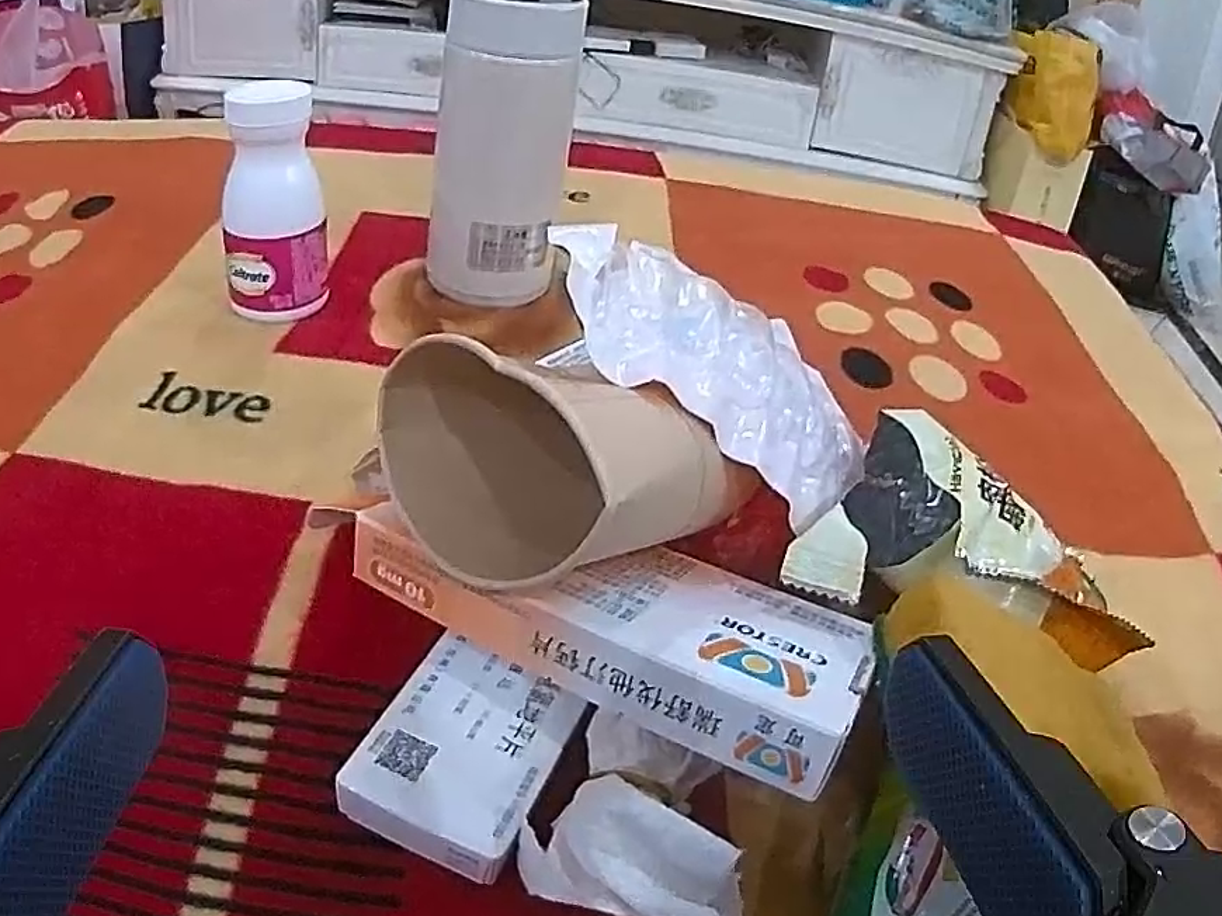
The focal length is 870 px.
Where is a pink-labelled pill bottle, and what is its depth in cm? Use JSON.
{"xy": [271, 219], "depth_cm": 37.0}
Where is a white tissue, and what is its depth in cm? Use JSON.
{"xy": [638, 860], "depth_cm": 17.2}
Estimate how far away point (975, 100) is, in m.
1.596
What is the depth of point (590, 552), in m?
0.179
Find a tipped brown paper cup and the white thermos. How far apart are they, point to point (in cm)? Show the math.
Tipped brown paper cup: pixel (538, 475), depth ≈ 22.7 cm
White thermos: pixel (492, 122), depth ≈ 37.2 cm
Difference across the image ≈ 14.6 cm
Depth difference = 37.2 − 22.7 = 14.5 cm
Distance = √(difference across the image² + depth difference²) = √(14.6² + 14.5²) = 20.6 cm
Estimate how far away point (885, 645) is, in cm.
19.0
